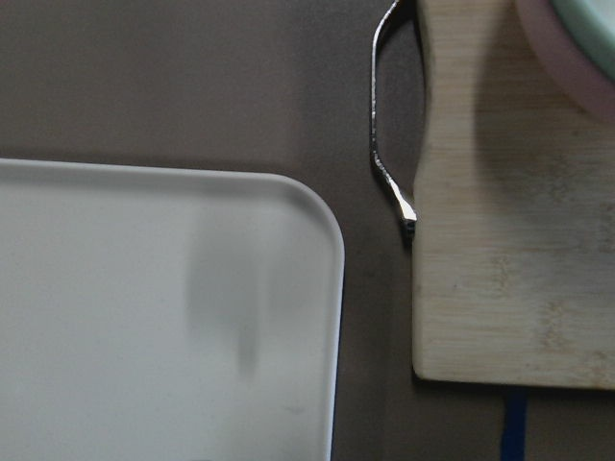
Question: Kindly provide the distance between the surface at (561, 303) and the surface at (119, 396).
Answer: approx. 199 mm

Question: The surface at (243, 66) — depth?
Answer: approx. 205 mm

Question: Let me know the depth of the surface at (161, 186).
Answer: approx. 209 mm

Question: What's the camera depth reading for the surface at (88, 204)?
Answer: approx. 214 mm

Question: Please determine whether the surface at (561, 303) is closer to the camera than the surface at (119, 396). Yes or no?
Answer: yes

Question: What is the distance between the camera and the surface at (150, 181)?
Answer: approx. 209 mm

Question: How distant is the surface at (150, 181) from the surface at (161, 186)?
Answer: approx. 6 mm

